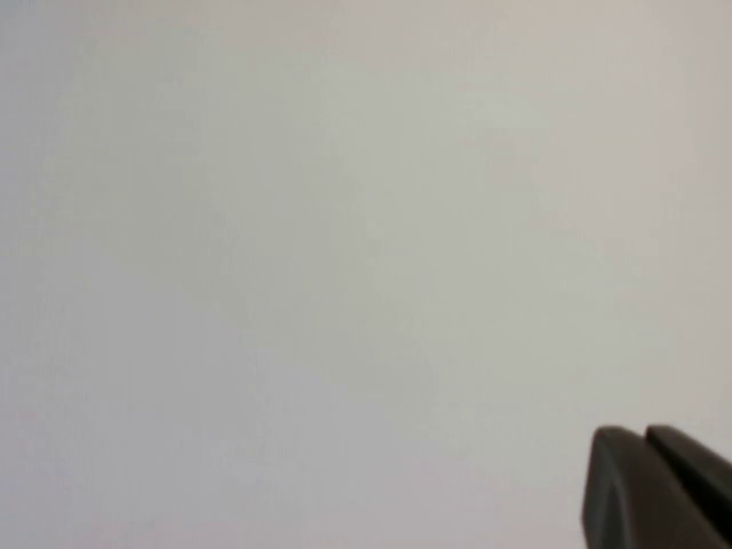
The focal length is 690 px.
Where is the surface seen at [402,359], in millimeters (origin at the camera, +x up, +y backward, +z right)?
(-55, -488, 32)

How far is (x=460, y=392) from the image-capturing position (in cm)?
48.7

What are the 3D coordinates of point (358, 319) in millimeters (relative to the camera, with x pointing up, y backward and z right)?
(-27, -488, 1)

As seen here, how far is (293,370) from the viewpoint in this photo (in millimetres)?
487

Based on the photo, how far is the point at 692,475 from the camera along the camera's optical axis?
9.5cm

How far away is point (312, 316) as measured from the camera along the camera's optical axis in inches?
19.22

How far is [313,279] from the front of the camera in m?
0.49

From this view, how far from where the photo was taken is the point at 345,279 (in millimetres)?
489

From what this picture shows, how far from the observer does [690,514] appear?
84 millimetres

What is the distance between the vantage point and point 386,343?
0.49m

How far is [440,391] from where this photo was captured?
487mm

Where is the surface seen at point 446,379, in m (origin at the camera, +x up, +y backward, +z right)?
(-0.068, -0.487, 0.063)
